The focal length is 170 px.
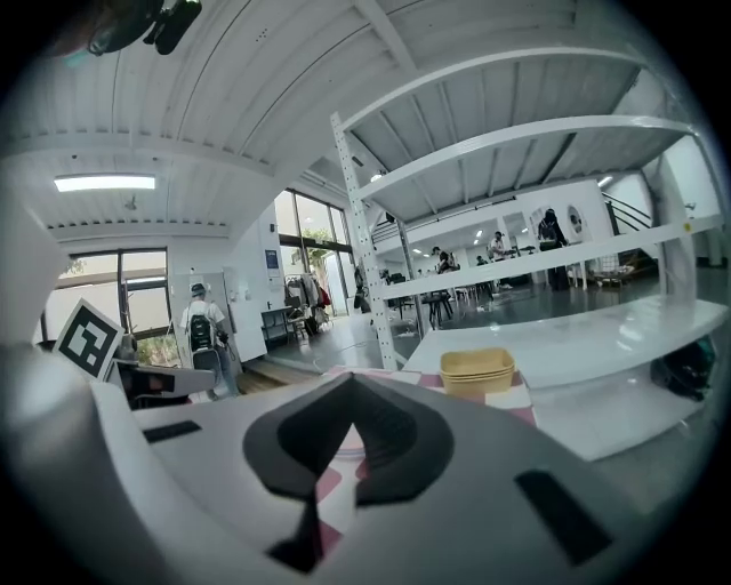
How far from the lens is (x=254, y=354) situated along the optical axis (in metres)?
2.65

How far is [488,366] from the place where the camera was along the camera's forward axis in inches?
13.69

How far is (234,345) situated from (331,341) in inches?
66.10

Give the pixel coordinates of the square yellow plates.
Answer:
(478, 371)

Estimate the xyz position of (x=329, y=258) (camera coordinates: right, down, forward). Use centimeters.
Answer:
(-91.5, -114.8, 585.8)

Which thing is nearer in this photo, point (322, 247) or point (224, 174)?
point (224, 174)

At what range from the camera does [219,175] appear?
63.92 inches

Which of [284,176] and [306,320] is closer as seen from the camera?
[284,176]

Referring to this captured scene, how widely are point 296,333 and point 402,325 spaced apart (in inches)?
90.35

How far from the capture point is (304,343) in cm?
320.3

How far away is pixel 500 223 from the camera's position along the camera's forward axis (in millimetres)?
4324

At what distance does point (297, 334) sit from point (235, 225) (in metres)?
2.59

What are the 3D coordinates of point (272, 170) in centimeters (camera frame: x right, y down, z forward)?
(-107.9, -156.9, 183.4)

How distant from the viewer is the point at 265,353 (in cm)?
282.4

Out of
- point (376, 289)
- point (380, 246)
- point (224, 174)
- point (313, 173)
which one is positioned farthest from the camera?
point (380, 246)

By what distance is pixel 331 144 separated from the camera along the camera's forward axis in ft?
4.91

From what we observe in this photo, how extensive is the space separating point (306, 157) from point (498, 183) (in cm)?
190.8

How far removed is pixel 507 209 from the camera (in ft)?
13.39
